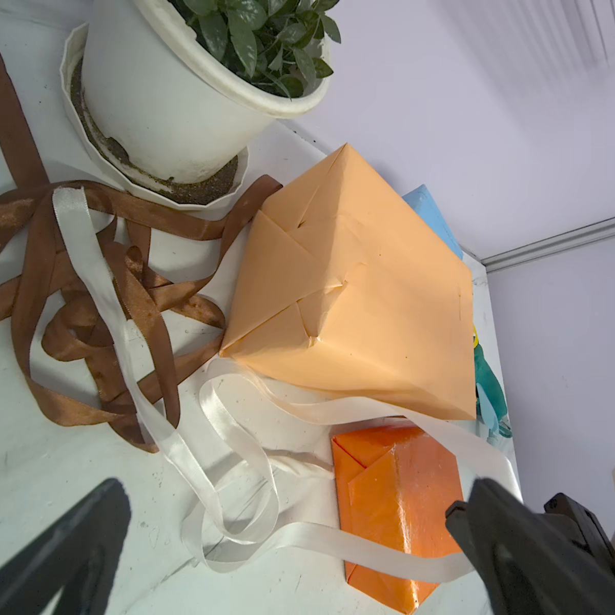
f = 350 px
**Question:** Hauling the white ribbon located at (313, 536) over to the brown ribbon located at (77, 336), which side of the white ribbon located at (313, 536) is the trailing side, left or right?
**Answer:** right

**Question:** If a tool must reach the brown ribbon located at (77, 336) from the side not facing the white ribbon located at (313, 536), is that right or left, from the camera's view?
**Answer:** left

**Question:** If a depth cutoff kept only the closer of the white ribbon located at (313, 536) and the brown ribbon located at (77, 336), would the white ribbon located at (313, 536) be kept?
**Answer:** no

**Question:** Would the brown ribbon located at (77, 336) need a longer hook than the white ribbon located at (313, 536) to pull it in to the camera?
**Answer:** no

